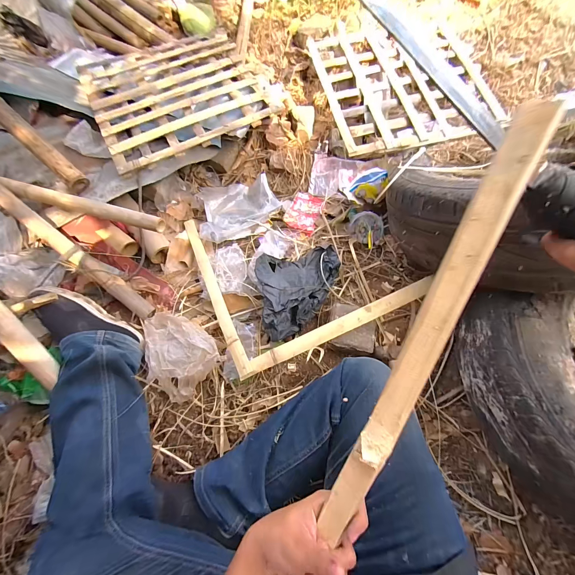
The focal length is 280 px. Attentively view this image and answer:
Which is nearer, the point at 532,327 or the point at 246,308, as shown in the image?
the point at 532,327

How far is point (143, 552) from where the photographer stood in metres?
0.397

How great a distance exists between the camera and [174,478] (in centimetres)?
58.0

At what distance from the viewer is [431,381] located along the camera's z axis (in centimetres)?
62.0

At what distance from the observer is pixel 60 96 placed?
3.213ft

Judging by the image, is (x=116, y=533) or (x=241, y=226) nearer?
(x=116, y=533)

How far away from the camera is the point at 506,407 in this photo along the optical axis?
1.460 feet

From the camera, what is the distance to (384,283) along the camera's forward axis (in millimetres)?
733

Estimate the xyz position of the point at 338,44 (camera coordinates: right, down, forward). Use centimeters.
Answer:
(19.6, -93.0, 106.7)

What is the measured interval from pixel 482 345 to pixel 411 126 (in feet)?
2.323

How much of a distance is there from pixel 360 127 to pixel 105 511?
109.8cm

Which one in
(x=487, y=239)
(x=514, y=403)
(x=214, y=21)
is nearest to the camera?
(x=487, y=239)

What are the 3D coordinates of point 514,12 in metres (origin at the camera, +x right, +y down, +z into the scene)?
(0.871, -1.057, 1.067)

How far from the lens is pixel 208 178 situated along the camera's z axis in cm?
98.7

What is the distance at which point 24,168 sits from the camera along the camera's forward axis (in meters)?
0.892

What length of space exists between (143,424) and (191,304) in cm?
30.2

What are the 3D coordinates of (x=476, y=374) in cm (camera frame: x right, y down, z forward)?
(34.4, 15.7, 50.5)

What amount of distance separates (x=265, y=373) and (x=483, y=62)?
4.313ft

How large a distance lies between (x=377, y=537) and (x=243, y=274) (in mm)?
570

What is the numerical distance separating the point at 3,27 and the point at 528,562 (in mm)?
2264

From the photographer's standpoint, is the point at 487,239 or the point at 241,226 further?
the point at 241,226

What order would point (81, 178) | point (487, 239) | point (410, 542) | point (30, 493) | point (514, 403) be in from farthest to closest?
point (81, 178) → point (30, 493) → point (514, 403) → point (410, 542) → point (487, 239)

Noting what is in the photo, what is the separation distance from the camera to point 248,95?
0.896 metres
